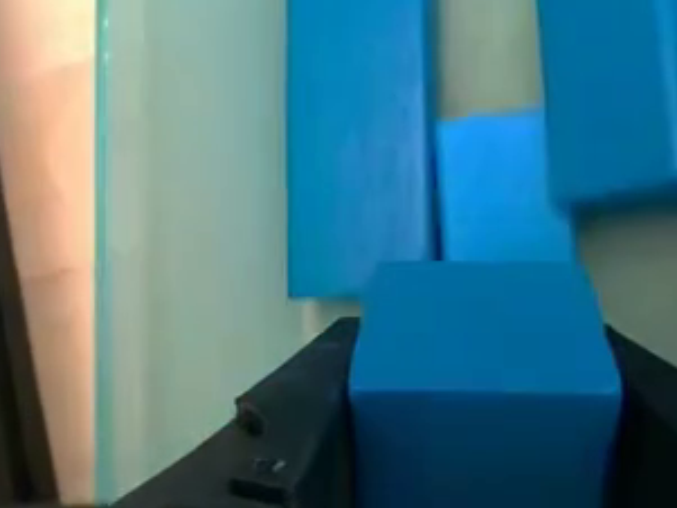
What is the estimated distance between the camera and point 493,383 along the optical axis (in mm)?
79

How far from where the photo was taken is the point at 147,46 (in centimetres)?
17.3

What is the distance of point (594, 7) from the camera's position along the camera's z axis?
4.70 inches

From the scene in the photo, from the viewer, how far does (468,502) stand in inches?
3.37

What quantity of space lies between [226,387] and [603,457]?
0.314 feet

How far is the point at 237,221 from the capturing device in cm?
16.3

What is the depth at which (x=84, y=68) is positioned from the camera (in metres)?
0.18

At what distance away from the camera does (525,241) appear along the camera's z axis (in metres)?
0.13

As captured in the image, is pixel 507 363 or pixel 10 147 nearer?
pixel 507 363

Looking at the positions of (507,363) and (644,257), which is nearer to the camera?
(507,363)

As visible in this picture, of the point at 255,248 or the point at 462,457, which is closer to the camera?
the point at 462,457

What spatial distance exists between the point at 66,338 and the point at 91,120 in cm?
5.1

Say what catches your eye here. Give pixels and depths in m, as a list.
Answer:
- blue block (486,419): 0.080 m

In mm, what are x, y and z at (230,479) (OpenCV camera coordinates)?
(-9, 19, 64)

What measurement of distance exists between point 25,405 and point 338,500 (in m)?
0.11

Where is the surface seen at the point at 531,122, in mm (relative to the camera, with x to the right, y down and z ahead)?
(35, -24, 129)

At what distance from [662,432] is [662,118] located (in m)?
0.06

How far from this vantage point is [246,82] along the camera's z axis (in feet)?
0.54
